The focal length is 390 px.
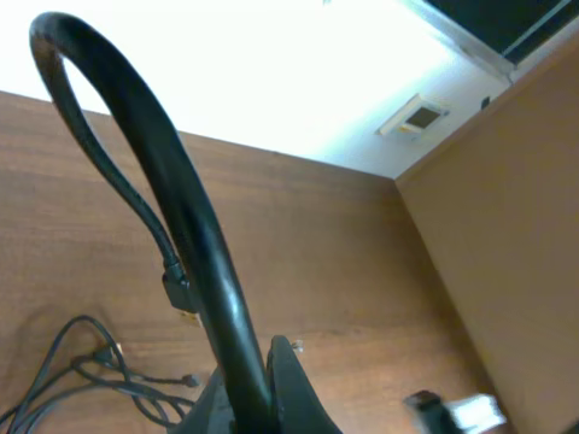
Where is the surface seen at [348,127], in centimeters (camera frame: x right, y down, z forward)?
(13.0, -20.2, 89.2)

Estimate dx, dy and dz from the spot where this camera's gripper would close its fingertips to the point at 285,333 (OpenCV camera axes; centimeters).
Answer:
(-0.1, 15.6, 54.4)

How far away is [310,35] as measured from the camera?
648 millimetres

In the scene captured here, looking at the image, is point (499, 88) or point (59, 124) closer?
point (59, 124)

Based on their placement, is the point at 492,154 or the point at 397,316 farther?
the point at 492,154

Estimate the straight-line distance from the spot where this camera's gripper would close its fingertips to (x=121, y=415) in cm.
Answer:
43.6

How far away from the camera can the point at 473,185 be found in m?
1.000

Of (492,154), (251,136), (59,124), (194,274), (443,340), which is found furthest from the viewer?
(492,154)

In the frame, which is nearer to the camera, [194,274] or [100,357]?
[194,274]

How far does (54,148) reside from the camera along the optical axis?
56.5 cm

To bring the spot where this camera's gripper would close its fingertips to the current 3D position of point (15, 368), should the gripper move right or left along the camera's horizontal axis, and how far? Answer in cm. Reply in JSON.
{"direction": "left", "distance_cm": 28.8}

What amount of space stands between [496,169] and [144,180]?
0.804 metres

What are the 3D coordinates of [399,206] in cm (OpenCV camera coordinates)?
(30.3, -2.8, 110.2)

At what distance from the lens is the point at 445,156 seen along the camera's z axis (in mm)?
1066

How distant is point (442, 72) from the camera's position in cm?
82.0

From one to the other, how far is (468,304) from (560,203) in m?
0.304

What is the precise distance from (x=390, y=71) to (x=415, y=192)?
17.25 inches

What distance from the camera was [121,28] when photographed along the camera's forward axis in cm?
54.0

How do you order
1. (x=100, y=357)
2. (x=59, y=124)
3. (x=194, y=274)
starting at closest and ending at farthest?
(x=194, y=274) → (x=100, y=357) → (x=59, y=124)

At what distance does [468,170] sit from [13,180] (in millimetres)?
969

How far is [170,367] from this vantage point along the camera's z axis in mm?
500

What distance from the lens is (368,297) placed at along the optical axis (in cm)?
81.6

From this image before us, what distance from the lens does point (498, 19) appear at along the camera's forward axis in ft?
2.723

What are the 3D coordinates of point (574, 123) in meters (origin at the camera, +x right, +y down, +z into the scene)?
(0.595, -0.195, 0.845)

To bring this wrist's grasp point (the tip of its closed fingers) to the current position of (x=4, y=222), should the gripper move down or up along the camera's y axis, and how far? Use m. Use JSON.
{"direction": "up", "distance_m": 0.027}

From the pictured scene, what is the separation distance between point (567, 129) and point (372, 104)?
0.416 metres
